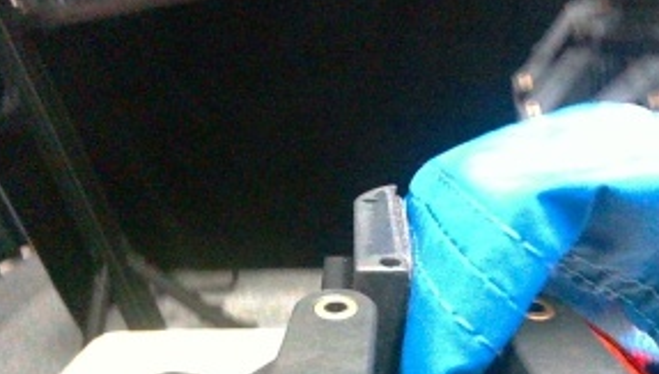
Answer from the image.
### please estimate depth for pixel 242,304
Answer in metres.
1.670 metres.

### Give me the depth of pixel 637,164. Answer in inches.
2.6 inches.

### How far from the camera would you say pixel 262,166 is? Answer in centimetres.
150.2 centimetres.

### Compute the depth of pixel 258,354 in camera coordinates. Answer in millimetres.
540 millimetres.

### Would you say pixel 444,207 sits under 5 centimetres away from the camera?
No.

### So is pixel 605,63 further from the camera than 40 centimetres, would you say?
No.

